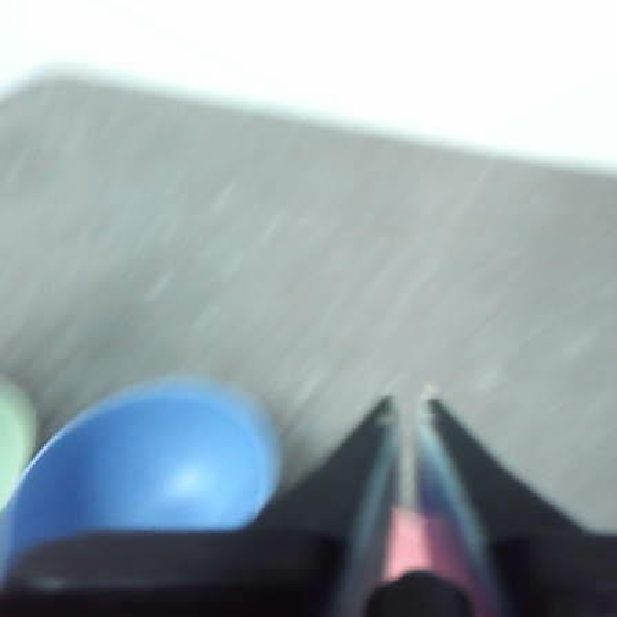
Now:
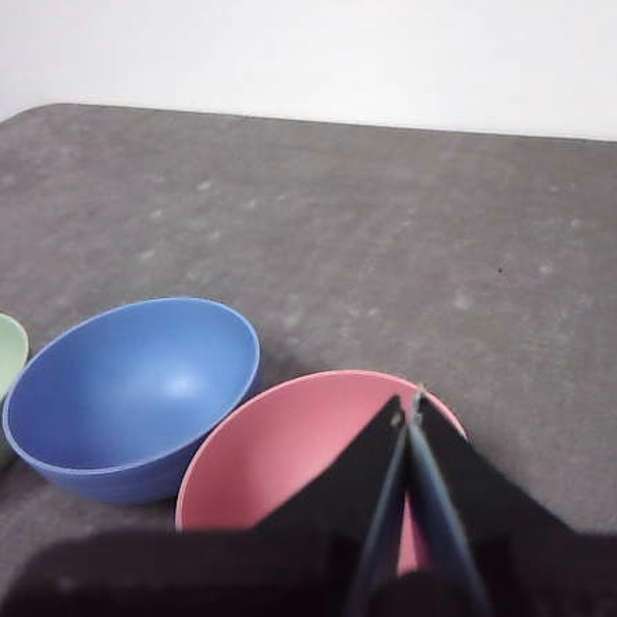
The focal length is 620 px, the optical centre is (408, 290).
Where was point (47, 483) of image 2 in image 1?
hidden
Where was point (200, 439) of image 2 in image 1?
hidden
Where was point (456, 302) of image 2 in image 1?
[480, 381]
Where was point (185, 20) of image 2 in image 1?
[204, 7]
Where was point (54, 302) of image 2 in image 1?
[58, 344]
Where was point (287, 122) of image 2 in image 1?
[309, 124]
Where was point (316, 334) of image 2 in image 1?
[331, 410]
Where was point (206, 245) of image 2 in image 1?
[218, 281]
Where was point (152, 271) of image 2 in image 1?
[161, 311]
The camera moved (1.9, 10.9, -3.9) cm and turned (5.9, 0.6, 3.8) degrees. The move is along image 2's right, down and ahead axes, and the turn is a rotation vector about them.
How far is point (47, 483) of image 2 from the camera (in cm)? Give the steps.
In image 1: hidden, so can't triangulate
Estimated depth: about 40.8 cm
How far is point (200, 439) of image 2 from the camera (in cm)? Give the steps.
In image 1: hidden, so can't triangulate
Estimated depth: about 34.3 cm
